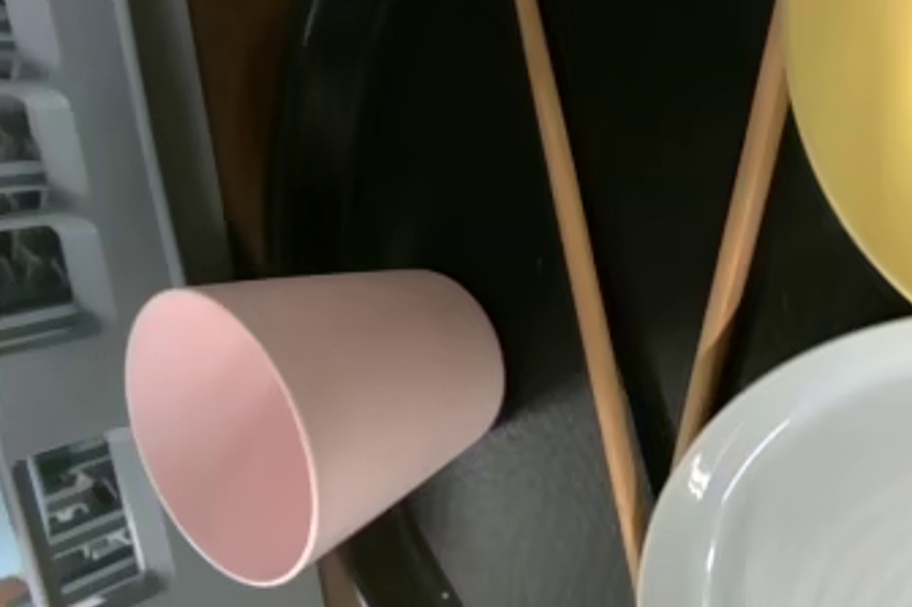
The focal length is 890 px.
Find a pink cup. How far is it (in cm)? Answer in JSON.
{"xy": [314, 385], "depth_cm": 20.3}
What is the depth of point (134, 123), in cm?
29.0
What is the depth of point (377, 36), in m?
0.263
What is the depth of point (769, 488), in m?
0.220
